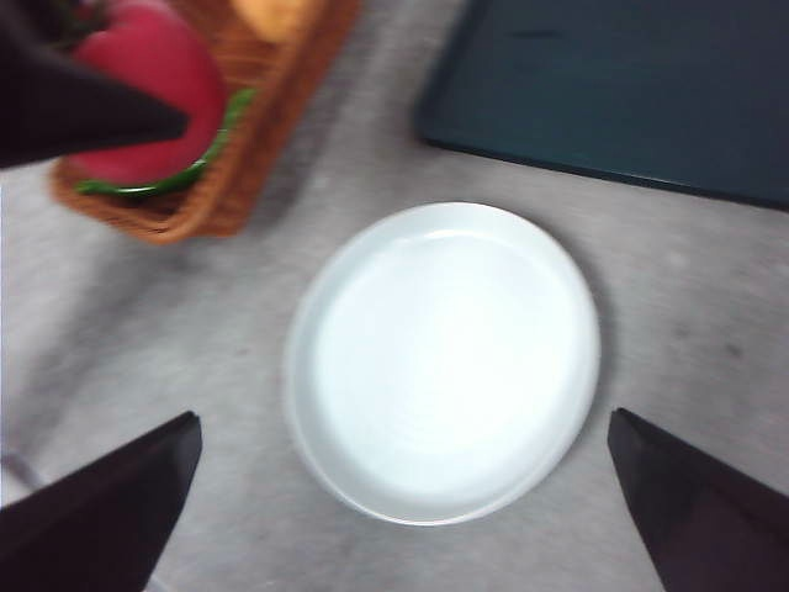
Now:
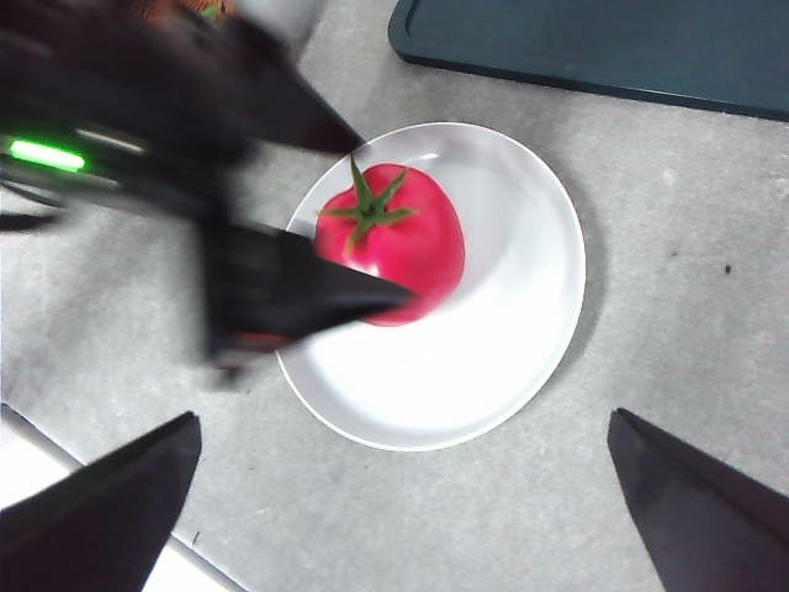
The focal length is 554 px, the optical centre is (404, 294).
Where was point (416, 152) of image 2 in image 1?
[433, 230]
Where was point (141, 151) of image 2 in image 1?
moved
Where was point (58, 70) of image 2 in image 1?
moved
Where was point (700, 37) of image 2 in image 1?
[703, 132]
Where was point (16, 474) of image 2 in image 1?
hidden
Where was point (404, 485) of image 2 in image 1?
[415, 560]
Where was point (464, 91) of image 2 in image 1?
[479, 174]
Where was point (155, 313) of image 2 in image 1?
[175, 375]
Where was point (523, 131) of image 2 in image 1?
[538, 213]
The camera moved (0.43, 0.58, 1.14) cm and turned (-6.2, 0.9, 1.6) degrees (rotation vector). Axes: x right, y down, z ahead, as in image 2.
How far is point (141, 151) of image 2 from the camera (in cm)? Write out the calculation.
Match in image 1: it moved, so can't triangulate
Estimated depth ≈ 16.2 cm
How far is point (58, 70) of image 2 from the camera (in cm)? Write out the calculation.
Match in image 1: it moved, so can't triangulate
Estimated depth ≈ 14.5 cm
